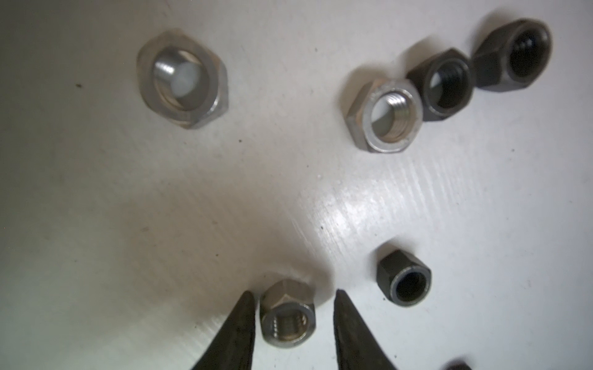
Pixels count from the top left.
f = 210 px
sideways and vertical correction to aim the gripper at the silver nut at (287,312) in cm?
left 0.4cm, then down 0.2cm

